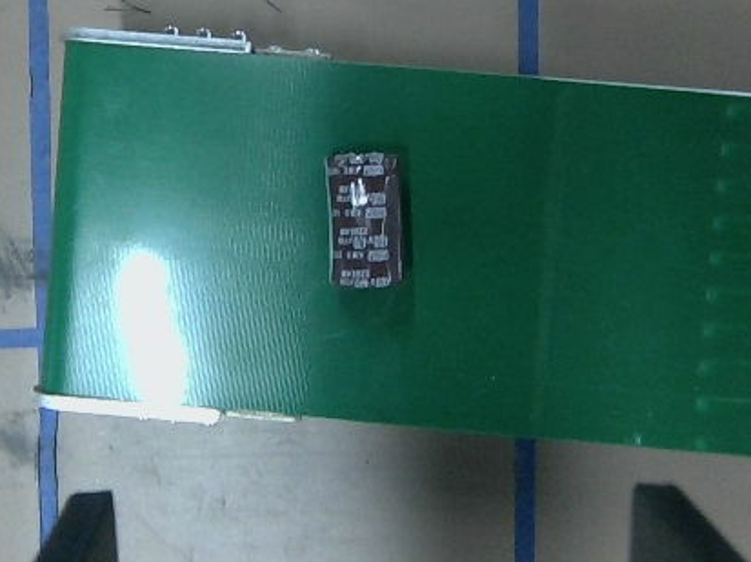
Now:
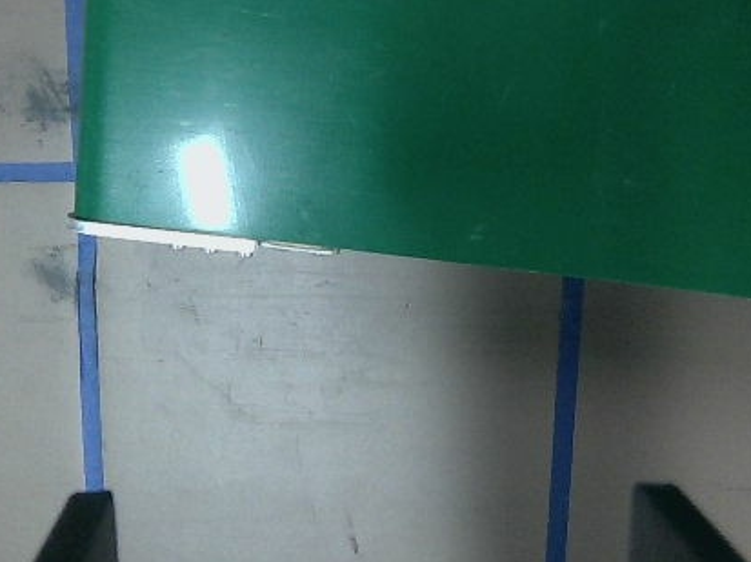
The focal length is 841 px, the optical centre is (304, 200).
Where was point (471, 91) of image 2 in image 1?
[421, 265]
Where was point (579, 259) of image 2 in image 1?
[528, 422]
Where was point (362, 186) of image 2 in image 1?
[321, 356]
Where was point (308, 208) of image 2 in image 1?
[270, 378]
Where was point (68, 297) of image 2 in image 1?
[28, 462]
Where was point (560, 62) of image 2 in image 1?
[501, 237]
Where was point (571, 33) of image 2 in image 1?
[510, 211]
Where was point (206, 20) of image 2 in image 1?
[170, 202]
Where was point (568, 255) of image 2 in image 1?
[518, 418]
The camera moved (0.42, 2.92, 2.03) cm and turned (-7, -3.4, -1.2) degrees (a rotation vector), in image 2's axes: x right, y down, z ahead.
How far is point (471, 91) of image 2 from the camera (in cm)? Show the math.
In image 1: (421, 265)
Lens distortion: small
Without the rotation = (421, 265) rotated by (7, 3.4, 1.2) degrees = (472, 165)
Shift in y = 165 - 91 = 74 px
Pixels from centre = 165 - 200 = -35 px
Depth = (focal length * move down - pixels from centre * move ahead) / shift = (841 * 2.92 - (-35) * 2.03) / 74 = (2455.72 - (-71.05)) / 74 = 2526.77 / 74 = 34.1 cm
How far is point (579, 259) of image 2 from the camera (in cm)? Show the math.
In image 1: (528, 422)
Lens distortion: small
Without the rotation = (528, 422) rotated by (7, 3.4, 1.2) degrees = (572, 323)
Shift in y = 323 - 259 = 64 px
Pixels from centre = 323 - 200 = 123 px
Depth = (focal length * move down - pixels from centre * move ahead) / shift = (841 * 2.92 - 123 * 2.03) / 64 = (2455.72 - 249.69) / 64 = 2206.03 / 64 = 34.5 cm
